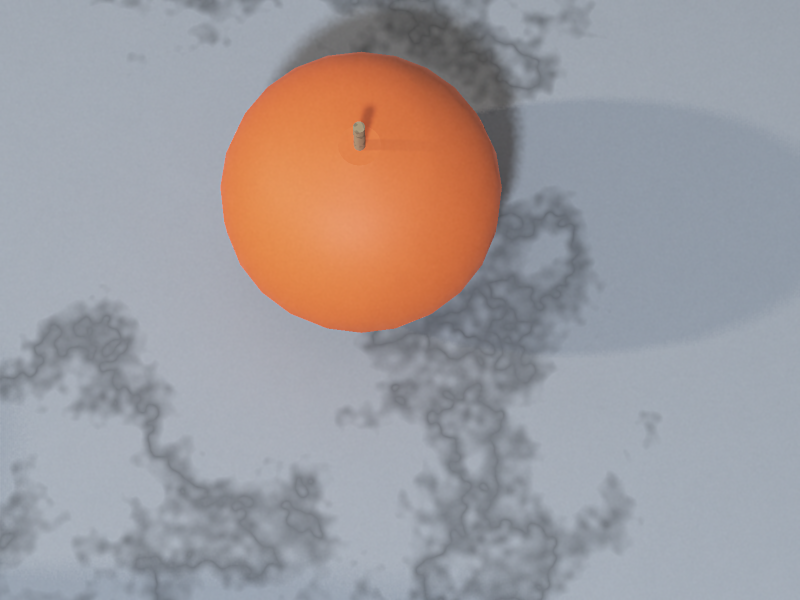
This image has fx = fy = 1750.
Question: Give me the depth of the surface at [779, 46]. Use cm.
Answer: 44.2cm

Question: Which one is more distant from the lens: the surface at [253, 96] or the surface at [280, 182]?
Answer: the surface at [253, 96]

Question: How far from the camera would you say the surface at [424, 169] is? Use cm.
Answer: 37.2cm

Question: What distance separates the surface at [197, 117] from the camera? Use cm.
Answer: 43.5cm

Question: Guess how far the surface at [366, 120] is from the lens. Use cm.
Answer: 37.3cm

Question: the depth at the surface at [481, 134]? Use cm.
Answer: 38.8cm

